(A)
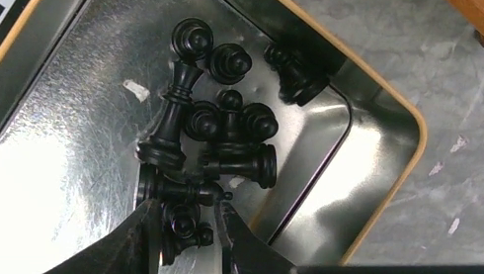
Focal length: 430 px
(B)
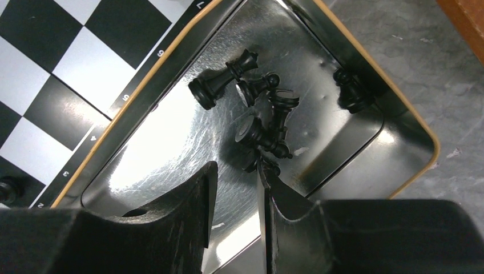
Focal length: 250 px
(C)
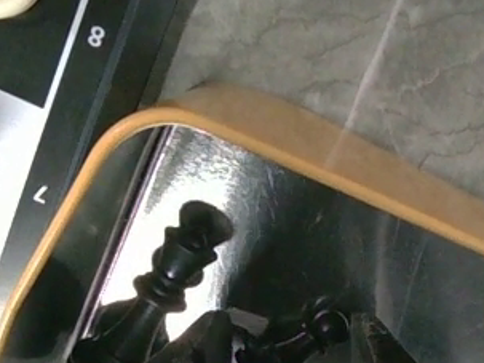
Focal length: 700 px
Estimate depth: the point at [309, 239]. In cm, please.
Approximately 14.7 centimetres
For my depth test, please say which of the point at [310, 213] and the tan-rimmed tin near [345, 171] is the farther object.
The point at [310, 213]
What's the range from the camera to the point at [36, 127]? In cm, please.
Approximately 13.5 centimetres
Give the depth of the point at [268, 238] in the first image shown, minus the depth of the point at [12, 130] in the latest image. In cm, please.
4.7 centimetres
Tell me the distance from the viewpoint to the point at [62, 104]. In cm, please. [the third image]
Approximately 13.4 centimetres
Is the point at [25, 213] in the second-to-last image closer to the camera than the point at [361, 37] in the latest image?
Yes
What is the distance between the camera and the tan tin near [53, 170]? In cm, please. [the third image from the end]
Approximately 15.8 centimetres
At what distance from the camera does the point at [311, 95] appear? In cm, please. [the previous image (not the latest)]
Approximately 14.9 centimetres
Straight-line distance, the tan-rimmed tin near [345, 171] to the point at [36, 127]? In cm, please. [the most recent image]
Approximately 6.4 centimetres
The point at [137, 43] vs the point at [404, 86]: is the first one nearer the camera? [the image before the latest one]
Yes
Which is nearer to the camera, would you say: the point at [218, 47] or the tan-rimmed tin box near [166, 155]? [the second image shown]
The point at [218, 47]
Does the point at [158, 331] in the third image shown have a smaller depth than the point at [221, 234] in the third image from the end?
No
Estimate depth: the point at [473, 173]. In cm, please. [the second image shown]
Approximately 17.1 centimetres
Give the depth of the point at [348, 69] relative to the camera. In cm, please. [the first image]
Approximately 14.2 centimetres
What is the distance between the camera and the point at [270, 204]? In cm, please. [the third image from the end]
Approximately 18.3 centimetres
